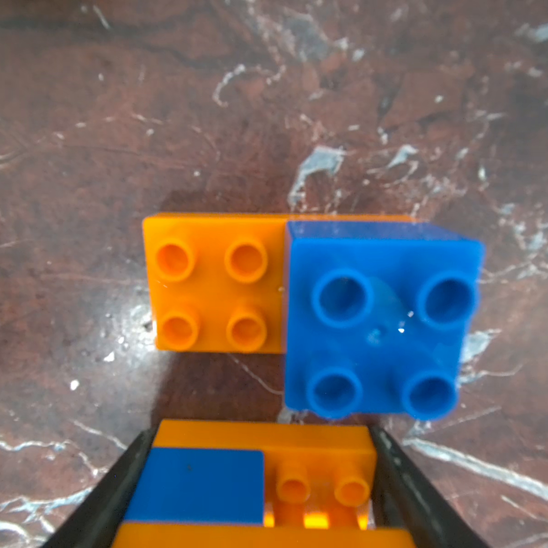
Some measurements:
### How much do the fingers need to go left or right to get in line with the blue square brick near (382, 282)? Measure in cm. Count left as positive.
-2.0

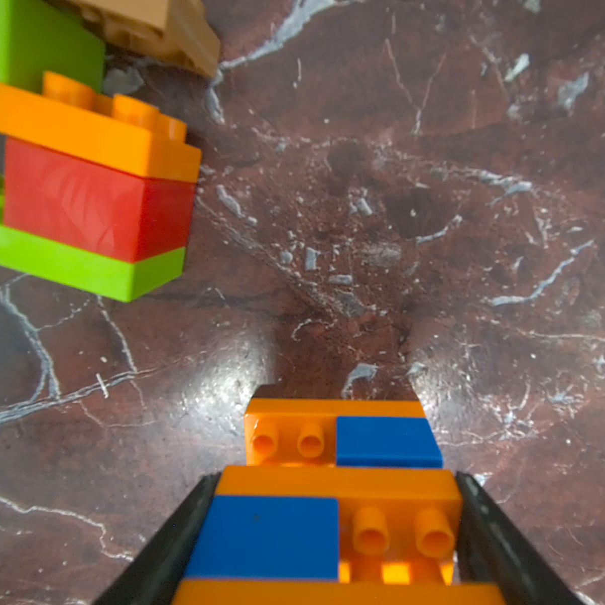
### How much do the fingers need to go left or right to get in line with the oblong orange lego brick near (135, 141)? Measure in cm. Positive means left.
4.5

